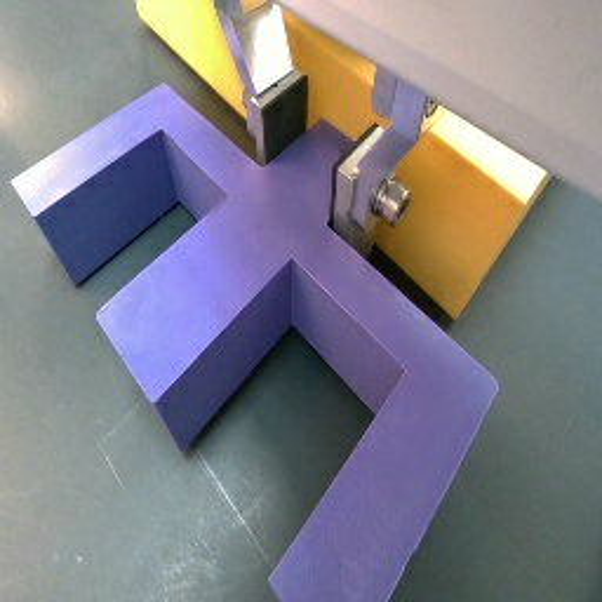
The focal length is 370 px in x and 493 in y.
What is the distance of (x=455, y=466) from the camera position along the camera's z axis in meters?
0.097

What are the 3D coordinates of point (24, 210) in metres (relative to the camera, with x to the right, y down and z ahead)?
(-0.123, -0.031, 0.166)

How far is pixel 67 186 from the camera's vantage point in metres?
0.141

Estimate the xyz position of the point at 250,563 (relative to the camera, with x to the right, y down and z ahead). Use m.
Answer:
(-0.013, 0.061, 0.112)

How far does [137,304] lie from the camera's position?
118 millimetres

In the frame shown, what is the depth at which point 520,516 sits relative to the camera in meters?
0.121

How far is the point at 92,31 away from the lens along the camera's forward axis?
22.7 centimetres

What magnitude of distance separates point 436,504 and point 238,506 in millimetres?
61

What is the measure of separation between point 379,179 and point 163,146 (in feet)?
0.329

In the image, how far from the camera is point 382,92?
0.124m

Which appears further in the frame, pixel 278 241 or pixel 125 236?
pixel 125 236

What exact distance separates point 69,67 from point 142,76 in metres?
0.043

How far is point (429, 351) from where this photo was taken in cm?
11.1

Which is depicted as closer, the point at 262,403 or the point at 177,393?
the point at 177,393

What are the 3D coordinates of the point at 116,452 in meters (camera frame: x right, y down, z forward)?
(-0.060, 0.039, 0.123)

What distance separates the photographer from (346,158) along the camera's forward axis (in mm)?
122

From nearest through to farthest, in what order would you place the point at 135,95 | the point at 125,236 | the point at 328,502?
the point at 328,502
the point at 125,236
the point at 135,95

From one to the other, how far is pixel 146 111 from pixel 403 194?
0.116 meters

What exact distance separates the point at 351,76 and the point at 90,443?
5.19 inches

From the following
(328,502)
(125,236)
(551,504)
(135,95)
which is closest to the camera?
(328,502)

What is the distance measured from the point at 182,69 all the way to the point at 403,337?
18.0 centimetres

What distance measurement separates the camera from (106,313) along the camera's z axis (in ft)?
0.380

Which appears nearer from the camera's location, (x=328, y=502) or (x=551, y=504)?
(x=328, y=502)
